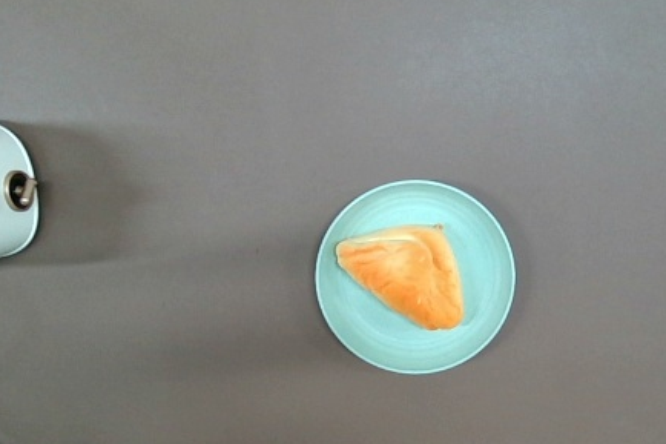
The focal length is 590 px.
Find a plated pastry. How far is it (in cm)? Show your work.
Pixel: (404, 277)
Edge pixels: (361, 287), (458, 273)
Size in pixels = √((458 − 361)² + (287 − 273)²) = 98 px
Physical size ≈ 9.8 cm
Depth = focal length × physical size / size in pixels = 590 × 9.8 / 98 = 59.0 cm
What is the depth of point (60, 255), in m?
0.618
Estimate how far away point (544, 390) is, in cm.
64.1
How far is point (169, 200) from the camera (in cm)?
60.5
